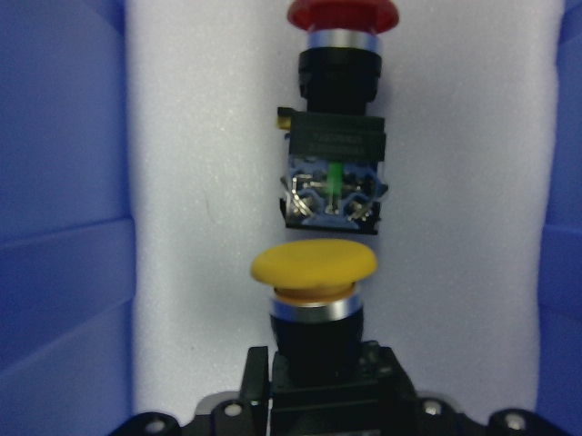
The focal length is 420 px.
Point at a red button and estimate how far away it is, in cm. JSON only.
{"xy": [365, 15], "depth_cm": 13.7}
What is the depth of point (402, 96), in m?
0.169
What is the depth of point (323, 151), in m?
0.141
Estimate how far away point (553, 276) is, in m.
0.166
